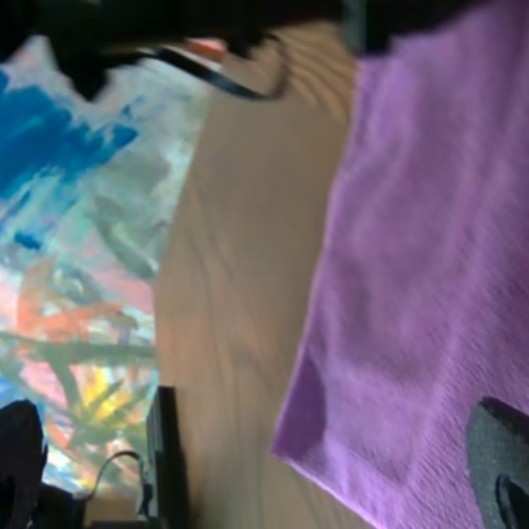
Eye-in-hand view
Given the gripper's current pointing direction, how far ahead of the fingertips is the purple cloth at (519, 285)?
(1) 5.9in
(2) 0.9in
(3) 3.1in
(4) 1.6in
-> 3
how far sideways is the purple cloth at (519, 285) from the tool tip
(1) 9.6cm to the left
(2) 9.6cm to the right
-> 2
